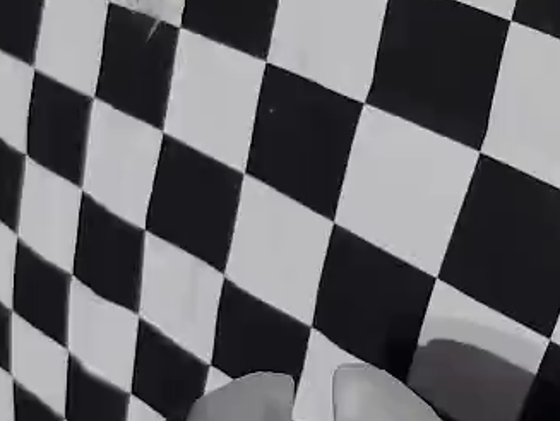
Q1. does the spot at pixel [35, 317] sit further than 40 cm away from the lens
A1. Nope.

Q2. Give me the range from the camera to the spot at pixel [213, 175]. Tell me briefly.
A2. Its depth is about 16.6 cm.

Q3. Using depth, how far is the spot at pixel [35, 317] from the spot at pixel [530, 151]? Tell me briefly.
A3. I'd say 13.0 cm.

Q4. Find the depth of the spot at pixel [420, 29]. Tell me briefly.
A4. Somewhere near 13.3 cm.

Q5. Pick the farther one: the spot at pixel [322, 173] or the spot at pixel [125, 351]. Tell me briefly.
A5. The spot at pixel [125, 351] is deeper.

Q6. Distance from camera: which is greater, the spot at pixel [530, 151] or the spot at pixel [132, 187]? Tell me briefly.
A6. Looks like the spot at pixel [132, 187].

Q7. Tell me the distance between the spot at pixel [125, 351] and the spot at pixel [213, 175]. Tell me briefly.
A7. It's about 5.0 cm.

